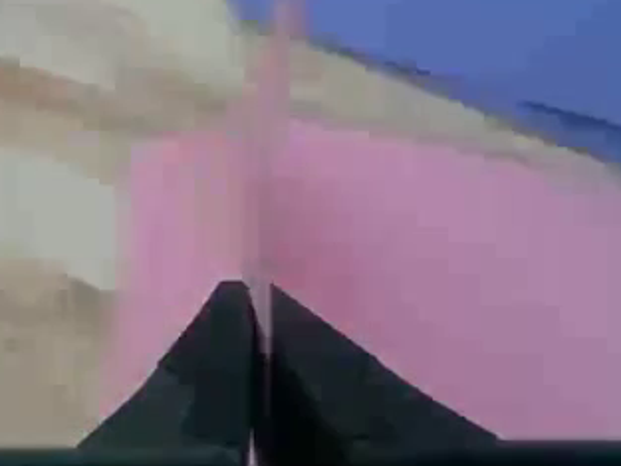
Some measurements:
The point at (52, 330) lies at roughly 28.9 cm from the camera.
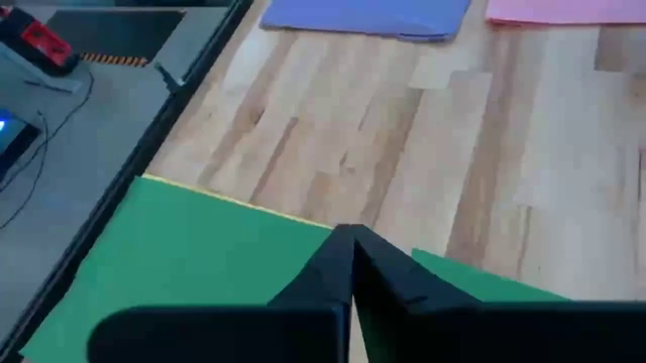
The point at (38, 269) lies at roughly 160.4 cm from the camera.
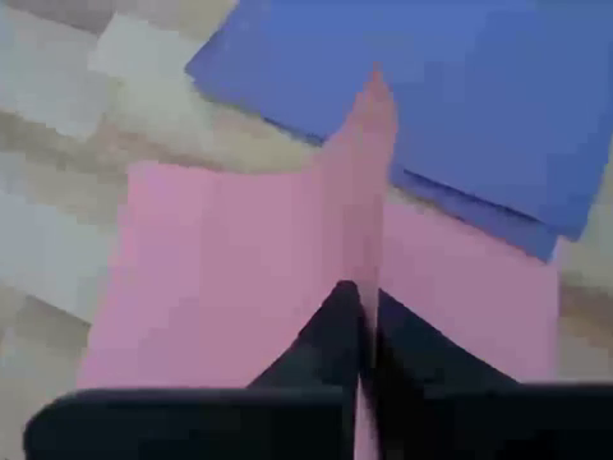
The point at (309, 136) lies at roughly 23.8 cm from the camera.
